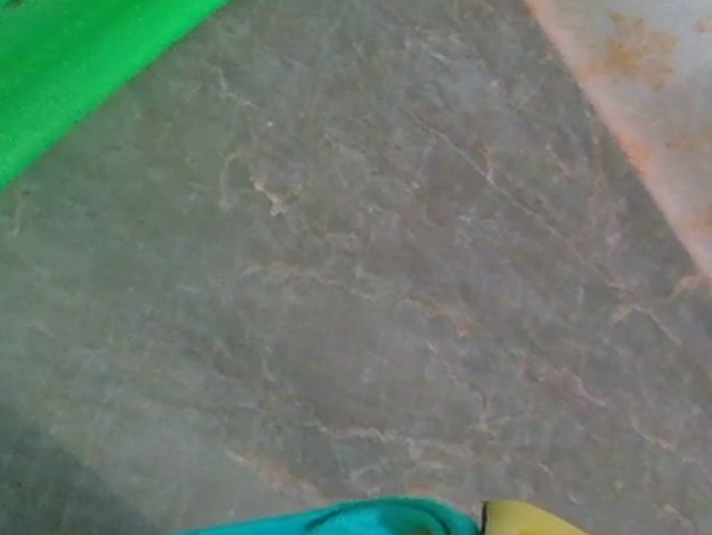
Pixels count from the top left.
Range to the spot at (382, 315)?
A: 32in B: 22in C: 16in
C
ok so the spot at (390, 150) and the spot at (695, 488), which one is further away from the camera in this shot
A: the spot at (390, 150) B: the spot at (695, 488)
B
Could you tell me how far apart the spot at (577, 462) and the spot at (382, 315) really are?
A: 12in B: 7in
B
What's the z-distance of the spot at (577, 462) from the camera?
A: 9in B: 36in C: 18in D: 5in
C
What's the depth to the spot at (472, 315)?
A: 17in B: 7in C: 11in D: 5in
A
